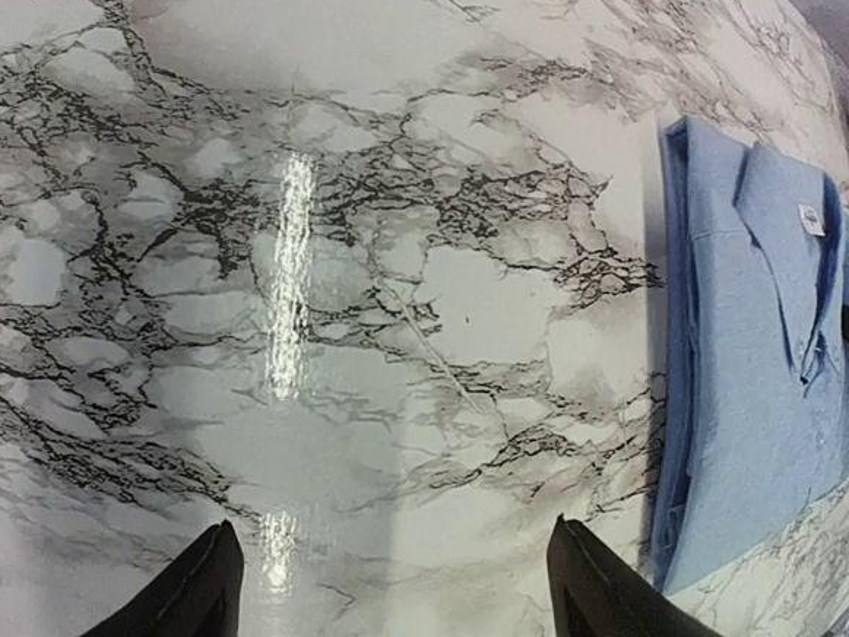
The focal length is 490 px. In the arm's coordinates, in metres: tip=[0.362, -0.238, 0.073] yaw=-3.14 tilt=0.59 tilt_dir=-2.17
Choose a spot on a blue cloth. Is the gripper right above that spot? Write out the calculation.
Blue cloth: pixel (756, 446)
Going straight down, the gripper lands at: (325, 468)
Gap right in the picture ≈ 0.199 m
Gap up in the picture ≈ -0.018 m (measured in the arm's xy plane; from this camera angle, the point appears above the landing spot)
Picture right, in the arm's axes = (cos(yaw), sin(yaw)) = (cos(-3.14), sin(-3.14)) = (-1.000, -0.002)
Picture up, in the arm's axes = (-sin(yaw), cos(yaw)) = (0.002, -1.000)
Move = gap right · picture right + gap up · picture up = 0.199 · (-1.000, -0.002) + (-0.018) · (0.002, -1.000) = (-0.199, 0.018) m
Goal = tip + move = (0.362, -0.238) + (-0.199, 0.018) = (0.163, -0.220) m
Length of the move = √((-0.199)² + 0.018²) = 0.200 m
Lined up (within 0.02 m)? 0.200 ≥ 0.02, so no
